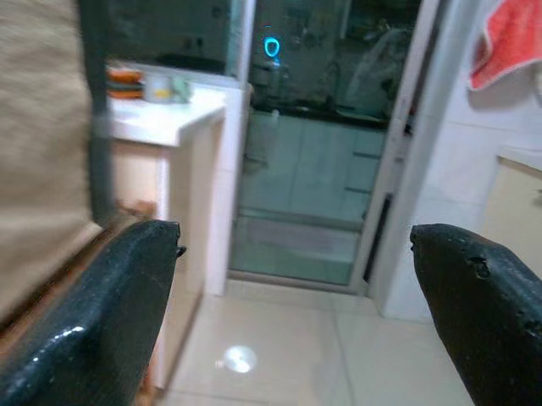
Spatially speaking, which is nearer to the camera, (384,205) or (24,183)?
(24,183)

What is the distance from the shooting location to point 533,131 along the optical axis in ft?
3.35

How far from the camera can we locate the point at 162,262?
87 mm

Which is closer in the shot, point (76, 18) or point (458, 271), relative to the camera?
point (458, 271)

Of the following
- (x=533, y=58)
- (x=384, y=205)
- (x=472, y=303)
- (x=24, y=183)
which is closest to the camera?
(x=472, y=303)

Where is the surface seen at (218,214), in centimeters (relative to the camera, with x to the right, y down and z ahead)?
(-18.1, 5.1, 116.6)

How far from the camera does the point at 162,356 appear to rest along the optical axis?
814mm

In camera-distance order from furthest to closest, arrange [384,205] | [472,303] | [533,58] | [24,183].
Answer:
1. [384,205]
2. [533,58]
3. [24,183]
4. [472,303]

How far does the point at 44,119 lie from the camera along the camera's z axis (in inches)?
13.14

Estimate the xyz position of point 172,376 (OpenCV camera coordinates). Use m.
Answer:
(-0.274, 0.492, 0.944)

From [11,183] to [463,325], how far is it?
1.179 feet

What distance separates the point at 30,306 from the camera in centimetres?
34.4

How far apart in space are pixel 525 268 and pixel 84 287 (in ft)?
0.28

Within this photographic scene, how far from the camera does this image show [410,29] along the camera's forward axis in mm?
1077

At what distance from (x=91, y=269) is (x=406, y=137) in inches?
48.88

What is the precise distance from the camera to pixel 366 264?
135.6cm

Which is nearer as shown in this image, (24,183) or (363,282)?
(24,183)

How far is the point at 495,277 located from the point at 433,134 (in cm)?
114.4

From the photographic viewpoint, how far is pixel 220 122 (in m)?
1.05

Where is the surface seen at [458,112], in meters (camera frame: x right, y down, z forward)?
(0.566, -0.265, 1.026)

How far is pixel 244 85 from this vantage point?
41.32 inches

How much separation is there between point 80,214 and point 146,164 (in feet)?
0.80

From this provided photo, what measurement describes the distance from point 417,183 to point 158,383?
3.168ft
